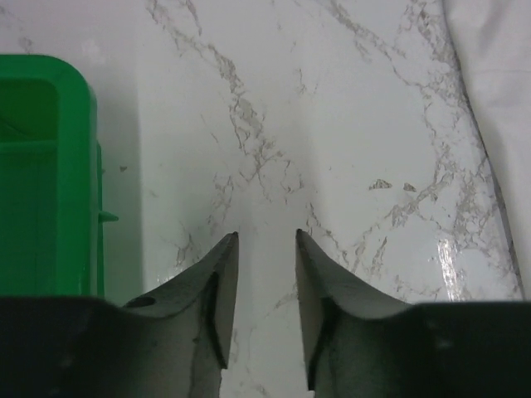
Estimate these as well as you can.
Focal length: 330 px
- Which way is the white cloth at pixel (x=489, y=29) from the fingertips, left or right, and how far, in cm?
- For the white cloth at pixel (x=489, y=29): 16.6 cm to the right.
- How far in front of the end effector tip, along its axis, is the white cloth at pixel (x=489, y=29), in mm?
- Around 170 mm forward.
